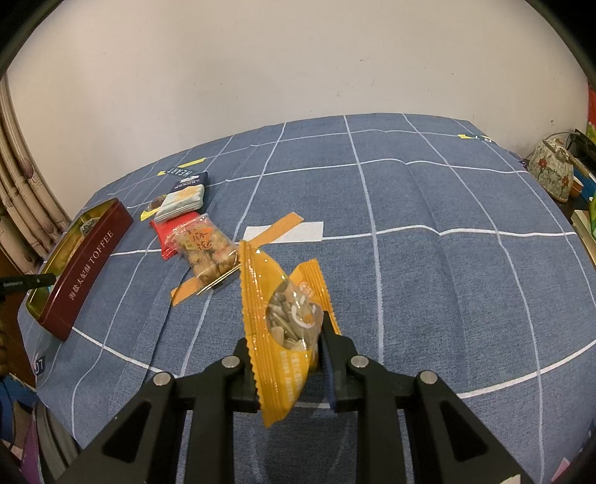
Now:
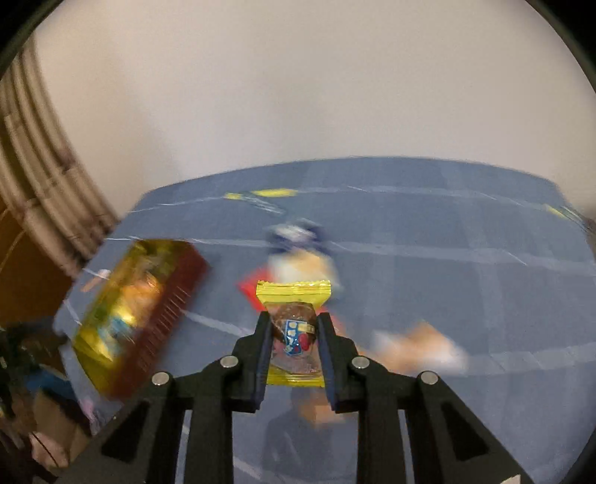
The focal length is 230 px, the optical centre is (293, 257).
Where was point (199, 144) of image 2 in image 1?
[139, 138]
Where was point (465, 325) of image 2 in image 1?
[326, 209]
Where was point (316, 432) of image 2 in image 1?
[178, 309]
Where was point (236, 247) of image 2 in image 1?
hidden
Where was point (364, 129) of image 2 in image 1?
[266, 104]
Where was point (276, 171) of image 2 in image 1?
[197, 151]
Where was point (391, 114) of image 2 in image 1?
[288, 86]
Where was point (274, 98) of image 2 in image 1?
[194, 90]
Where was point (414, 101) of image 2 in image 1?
[306, 72]
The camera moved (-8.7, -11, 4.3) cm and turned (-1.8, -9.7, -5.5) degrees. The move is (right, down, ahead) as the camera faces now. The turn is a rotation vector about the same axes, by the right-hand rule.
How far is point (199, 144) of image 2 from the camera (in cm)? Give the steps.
In image 1: (139, 138)
Lens distortion: too large to triangulate
Depth by eye ≈ 49.6 cm
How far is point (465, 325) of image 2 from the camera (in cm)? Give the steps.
In image 1: (326, 209)
Lens distortion: too large to triangulate
Depth by eye ≈ 16.0 cm
